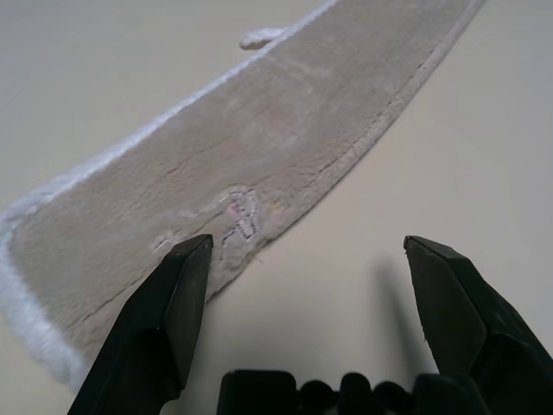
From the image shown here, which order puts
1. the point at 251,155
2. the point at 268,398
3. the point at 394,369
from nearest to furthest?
the point at 268,398
the point at 394,369
the point at 251,155

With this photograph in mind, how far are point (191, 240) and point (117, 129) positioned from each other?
0.12 metres

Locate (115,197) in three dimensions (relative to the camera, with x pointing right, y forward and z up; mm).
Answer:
(-75, 157, 7)

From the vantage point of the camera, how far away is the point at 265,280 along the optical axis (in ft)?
0.50

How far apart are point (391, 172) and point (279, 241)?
7.3 cm

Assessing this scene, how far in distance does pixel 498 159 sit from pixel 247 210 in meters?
0.14

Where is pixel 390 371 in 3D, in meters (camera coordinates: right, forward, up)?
(0.042, 0.125, -0.059)

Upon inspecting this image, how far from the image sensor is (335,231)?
0.16 m

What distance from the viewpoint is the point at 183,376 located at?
0.09 meters

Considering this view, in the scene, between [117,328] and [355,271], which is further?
[355,271]

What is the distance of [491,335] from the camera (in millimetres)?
73

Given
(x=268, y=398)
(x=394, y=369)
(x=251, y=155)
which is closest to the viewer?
(x=268, y=398)

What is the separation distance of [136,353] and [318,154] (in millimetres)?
123

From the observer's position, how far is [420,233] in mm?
159

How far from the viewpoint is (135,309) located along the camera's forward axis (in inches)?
3.11

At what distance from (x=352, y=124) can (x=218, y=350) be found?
12.9 centimetres

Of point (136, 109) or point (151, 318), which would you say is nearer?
point (151, 318)

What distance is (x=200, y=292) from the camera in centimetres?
11.1

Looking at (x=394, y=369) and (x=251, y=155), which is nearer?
(x=394, y=369)

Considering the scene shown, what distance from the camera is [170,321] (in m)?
0.08

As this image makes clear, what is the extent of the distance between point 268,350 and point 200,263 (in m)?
0.05

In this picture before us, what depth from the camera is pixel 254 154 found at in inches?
6.67

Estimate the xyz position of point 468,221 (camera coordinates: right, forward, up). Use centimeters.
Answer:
(9.1, 16.0, -0.4)
